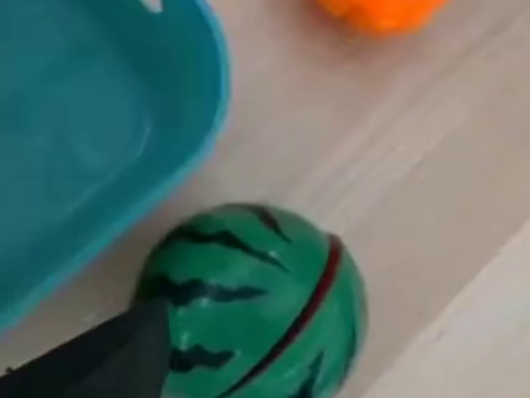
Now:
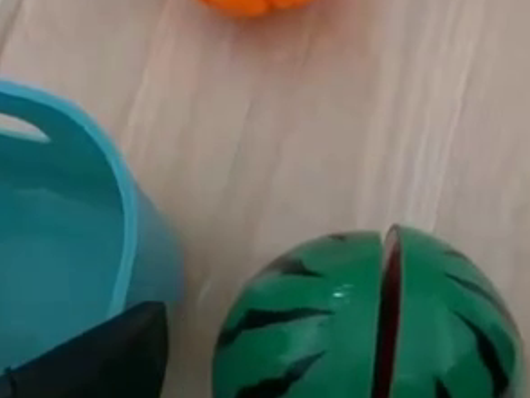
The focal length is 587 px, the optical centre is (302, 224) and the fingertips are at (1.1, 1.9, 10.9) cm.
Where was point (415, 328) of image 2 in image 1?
[324, 310]
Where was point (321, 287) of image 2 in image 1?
[286, 248]
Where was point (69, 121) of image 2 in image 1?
[201, 18]
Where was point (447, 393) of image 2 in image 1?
[321, 359]
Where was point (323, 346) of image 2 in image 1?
[270, 287]
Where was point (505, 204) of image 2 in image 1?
[384, 257]
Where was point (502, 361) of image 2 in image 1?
[353, 356]
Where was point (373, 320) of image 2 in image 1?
[307, 291]
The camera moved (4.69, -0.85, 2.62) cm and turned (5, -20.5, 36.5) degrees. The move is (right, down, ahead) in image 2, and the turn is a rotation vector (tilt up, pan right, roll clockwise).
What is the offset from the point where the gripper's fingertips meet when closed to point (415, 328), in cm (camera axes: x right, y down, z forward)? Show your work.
Match in image 1: (324, 310)
Lens distortion: small
With the camera's turn undone = (324, 310) rotated by (-5, 20.5, -36.5) degrees = (606, 267)
Parallax in x = 606 - 415 = 191 px
Pixels from centre = 606 - 302 = 304 px
Depth = (focal length * move right - pixels from centre * move ahead) / parallax = (587 * 4.69 - 304 * 2.62) / 191 = (2753.03 - 796.48) / 191 = 1956.55 / 191 = 10.2 cm
Right of the camera = (x - centre x) * depth / focal length = (415 - 302) * 10.2 / 587 = 2.0 cm
Down from the camera = (y - centre y) * depth / focal length = (328 - 224) * 10.2 / 587 = 1.8 cm
From the fingertips = (right, down, depth) - fingertips = (2.0, 1.8, 10.2) - (1.1, 1.9, 10.9) = (0.9, -0.1, -0.7) cm
Would the fingertips close on that exact spot? yes
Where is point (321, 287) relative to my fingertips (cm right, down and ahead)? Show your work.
Match in image 1: (286, 248)
Lens distortion: small
With the camera's turn undone = (286, 248) rotated by (-5, 20.5, -36.5) degrees = (525, 236)
Parallax in x = 525 - 321 = 204 px
Pixels from centre = 525 - 302 = 223 px
Depth = (focal length * move right - pixels from centre * move ahead) / parallax = (587 * 4.69 - 223 * 2.62) / 204 = (2753.03 - 584.26) / 204 = 2168.77 / 204 = 10.6 cm
Right of the camera = (x - centre x) * depth / focal length = (321 - 302) * 10.6 / 587 = 0.3 cm
Down from the camera = (y - centre y) * depth / focal length = (287 - 224) * 10.6 / 587 = 1.1 cm
From the fingertips = (right, down, depth) - fingertips = (0.3, 1.1, 10.6) - (1.1, 1.9, 10.9) = (-0.8, -0.8, -0.3) cm
Would the fingertips close on that exact spot? yes
